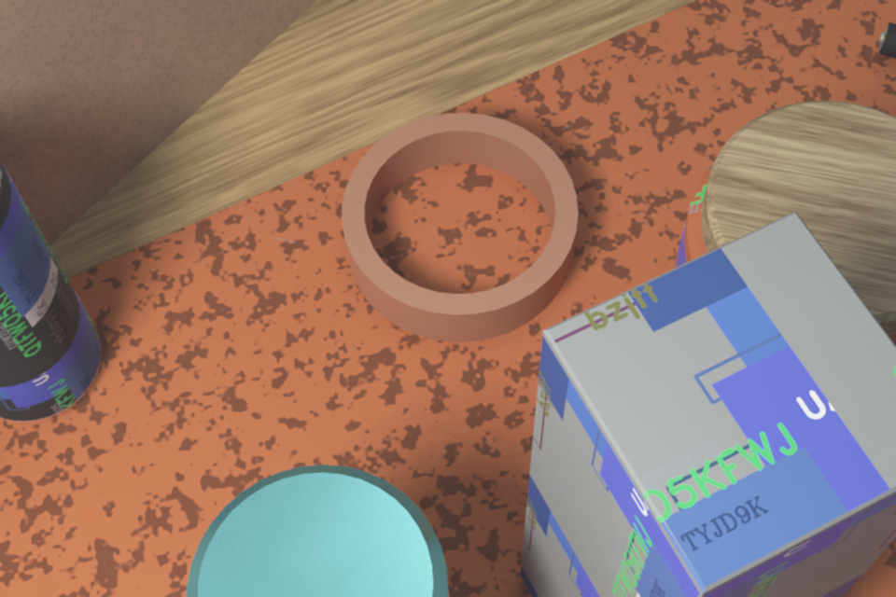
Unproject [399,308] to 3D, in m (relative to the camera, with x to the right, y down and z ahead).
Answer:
(-0.019, 0.004, 0.518)

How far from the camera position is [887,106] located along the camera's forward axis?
57.9cm

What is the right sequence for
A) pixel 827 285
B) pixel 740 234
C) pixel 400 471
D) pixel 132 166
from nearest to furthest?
1. pixel 827 285
2. pixel 740 234
3. pixel 400 471
4. pixel 132 166

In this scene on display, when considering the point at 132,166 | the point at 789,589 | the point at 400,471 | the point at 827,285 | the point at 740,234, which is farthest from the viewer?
the point at 132,166

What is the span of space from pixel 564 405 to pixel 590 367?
20 mm

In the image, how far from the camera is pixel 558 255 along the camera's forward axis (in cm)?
52.1

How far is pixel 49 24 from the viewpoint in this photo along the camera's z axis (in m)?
0.48

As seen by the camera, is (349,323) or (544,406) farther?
(349,323)

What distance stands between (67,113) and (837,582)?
329mm

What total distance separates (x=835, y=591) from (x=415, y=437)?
18.2 centimetres

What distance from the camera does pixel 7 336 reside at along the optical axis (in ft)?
1.50

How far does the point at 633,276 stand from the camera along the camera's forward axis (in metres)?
0.54

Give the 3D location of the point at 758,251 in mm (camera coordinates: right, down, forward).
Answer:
(74, -11, 317)

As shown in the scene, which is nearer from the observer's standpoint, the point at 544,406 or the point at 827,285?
the point at 827,285

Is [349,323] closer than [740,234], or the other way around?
[740,234]

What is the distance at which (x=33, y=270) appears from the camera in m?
0.45

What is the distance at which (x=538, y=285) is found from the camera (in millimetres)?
514

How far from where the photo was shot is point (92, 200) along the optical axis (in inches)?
22.10

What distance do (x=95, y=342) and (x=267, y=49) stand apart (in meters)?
0.16

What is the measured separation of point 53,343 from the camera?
0.48 metres

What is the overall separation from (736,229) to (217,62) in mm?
267

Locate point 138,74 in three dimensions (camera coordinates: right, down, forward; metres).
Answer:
(-0.124, -0.090, 0.536)

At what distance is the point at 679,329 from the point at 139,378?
281 mm
